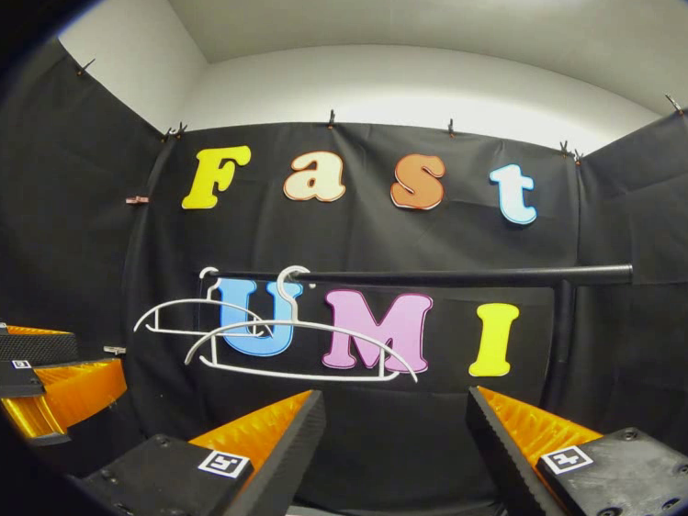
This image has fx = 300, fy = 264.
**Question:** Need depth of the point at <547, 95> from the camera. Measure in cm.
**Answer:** around 143.4 cm

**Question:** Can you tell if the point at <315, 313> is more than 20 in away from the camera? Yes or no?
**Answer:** yes

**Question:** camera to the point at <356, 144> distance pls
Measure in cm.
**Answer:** around 112.5 cm

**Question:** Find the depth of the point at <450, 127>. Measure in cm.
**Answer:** around 115.9 cm

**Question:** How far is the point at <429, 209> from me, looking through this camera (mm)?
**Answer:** around 1021 mm

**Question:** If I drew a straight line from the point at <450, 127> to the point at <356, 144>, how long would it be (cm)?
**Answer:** around 45.6 cm

